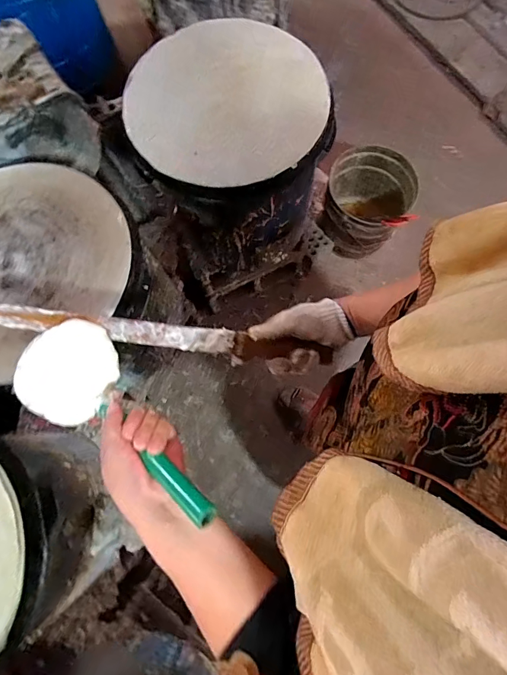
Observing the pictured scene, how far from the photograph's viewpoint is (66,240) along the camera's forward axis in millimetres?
646

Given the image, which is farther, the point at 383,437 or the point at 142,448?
the point at 142,448

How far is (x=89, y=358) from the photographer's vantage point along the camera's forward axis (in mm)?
484

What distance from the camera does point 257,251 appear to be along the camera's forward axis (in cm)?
93.4

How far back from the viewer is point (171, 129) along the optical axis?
0.67 metres

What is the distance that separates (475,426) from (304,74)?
70.8 centimetres

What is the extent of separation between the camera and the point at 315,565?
242mm

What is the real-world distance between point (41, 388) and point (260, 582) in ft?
1.05

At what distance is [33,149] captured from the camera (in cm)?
90.9

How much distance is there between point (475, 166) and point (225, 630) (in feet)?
5.38

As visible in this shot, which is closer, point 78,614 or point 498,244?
point 498,244

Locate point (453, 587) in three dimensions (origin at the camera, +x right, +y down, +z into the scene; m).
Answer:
(0.079, 0.097, 0.161)

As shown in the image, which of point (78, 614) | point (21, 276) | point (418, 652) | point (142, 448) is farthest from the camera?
point (78, 614)

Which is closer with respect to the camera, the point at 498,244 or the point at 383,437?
the point at 498,244

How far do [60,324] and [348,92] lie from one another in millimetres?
1459

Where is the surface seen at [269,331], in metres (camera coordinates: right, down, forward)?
(0.021, -0.010, 0.511)

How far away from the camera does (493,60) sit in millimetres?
1345

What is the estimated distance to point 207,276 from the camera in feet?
3.64

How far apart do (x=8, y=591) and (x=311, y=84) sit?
905mm

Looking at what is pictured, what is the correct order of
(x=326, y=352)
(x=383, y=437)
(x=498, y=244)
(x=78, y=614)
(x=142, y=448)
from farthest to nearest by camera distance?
(x=78, y=614) → (x=326, y=352) → (x=142, y=448) → (x=383, y=437) → (x=498, y=244)

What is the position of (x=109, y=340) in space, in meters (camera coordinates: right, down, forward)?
(-0.178, 0.002, 0.491)

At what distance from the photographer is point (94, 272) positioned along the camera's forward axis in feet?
2.09

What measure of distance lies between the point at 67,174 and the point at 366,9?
139.6cm
